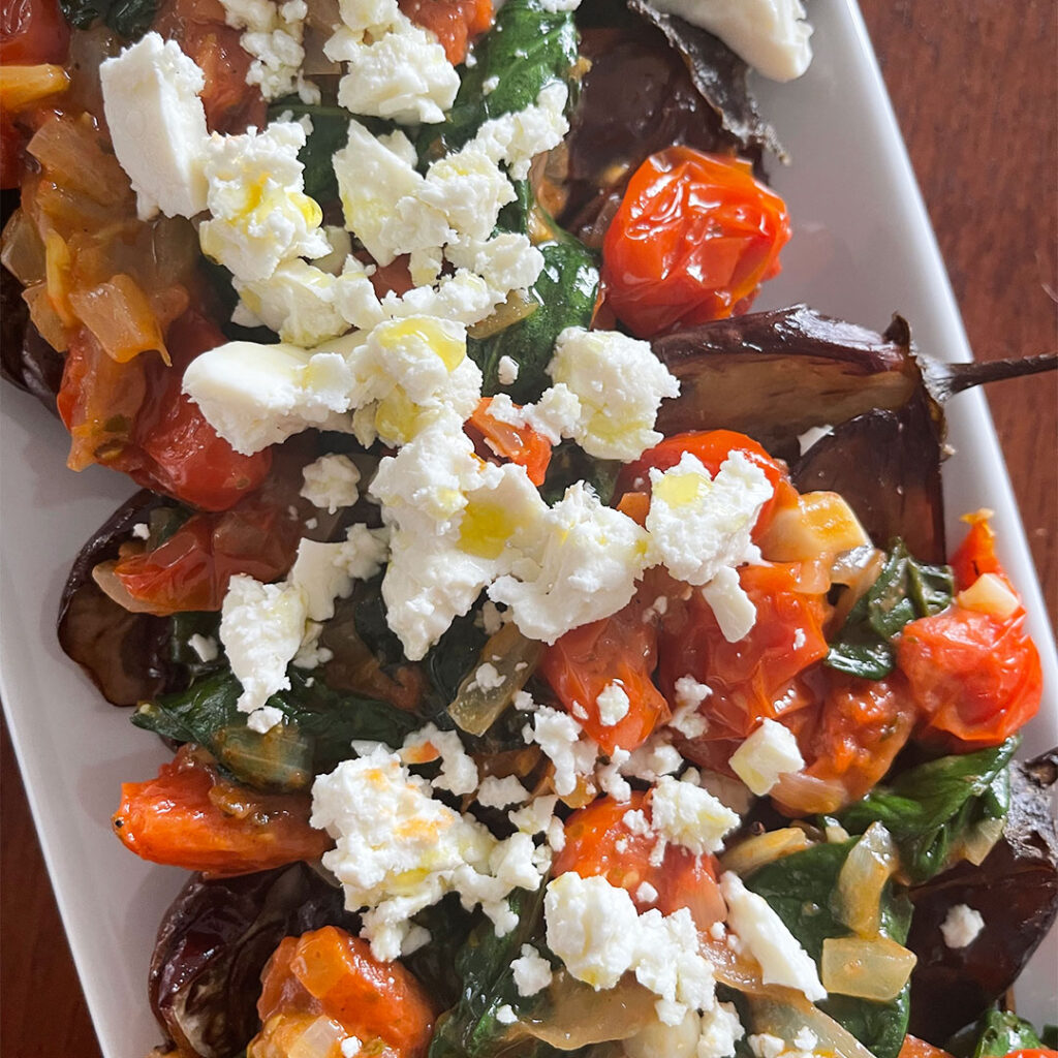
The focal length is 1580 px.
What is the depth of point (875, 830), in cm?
27.3
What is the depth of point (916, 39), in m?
0.330
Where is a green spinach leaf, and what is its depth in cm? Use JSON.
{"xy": [287, 742], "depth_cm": 26.6}
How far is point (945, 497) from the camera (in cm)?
29.6
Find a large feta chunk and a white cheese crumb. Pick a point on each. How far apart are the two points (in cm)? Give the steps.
Large feta chunk: pixel (157, 126), depth ≈ 24.8 cm
White cheese crumb: pixel (769, 939), depth ≈ 25.9 cm
Difference in the image plane ≈ 16.3 cm
Depth difference = 25.9 − 24.8 = 1.1 cm
Distance = √(difference in the image plane² + depth difference²) = √(16.3² + 1.1²) = 16.3 cm
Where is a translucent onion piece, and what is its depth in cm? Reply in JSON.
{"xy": [590, 1013], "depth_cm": 25.6}
